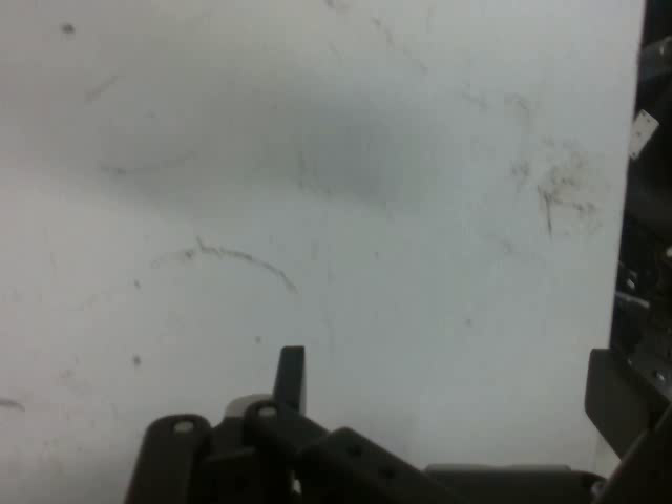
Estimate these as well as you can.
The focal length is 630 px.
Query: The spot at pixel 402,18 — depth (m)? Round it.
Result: 0.30 m
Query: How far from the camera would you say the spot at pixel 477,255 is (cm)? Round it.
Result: 31 cm
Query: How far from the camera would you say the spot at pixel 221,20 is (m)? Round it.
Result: 0.29 m
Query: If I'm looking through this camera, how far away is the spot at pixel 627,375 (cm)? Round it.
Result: 15 cm
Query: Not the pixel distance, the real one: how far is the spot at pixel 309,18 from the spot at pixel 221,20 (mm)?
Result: 40 mm
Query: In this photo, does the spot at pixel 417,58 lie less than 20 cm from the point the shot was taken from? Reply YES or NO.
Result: NO
